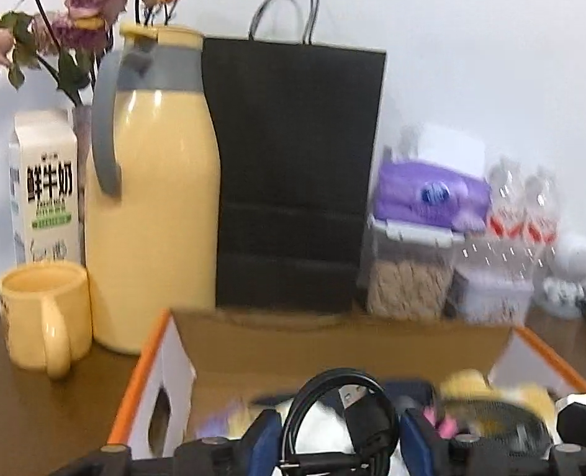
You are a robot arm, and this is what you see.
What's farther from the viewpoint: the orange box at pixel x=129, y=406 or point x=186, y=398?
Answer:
Point x=186, y=398 is further away.
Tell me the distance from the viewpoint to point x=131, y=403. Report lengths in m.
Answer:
Estimated at 0.242 m.
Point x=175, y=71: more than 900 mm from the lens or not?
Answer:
No.
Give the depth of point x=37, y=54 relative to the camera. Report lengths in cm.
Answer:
Around 48.1 cm.
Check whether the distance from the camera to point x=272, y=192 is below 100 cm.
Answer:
Yes.
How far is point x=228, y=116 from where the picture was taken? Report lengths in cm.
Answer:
Maybe 53.6 cm.
